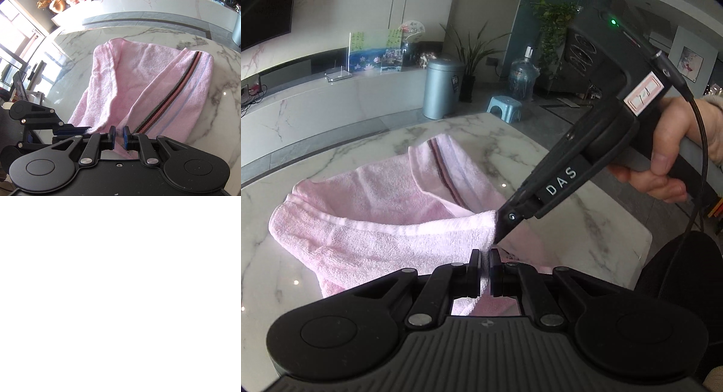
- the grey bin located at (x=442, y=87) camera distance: 127.0 centimetres.
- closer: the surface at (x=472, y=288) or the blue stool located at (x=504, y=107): The surface at (x=472, y=288).
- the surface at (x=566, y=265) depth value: 31.2 centimetres.
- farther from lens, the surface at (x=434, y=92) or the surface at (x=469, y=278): The surface at (x=434, y=92).
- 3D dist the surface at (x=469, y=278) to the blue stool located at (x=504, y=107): 158.9 centimetres.
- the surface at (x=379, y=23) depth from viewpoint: 102.6 centimetres.
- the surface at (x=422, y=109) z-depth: 144.5 centimetres.
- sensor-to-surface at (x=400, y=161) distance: 37.4 centimetres.
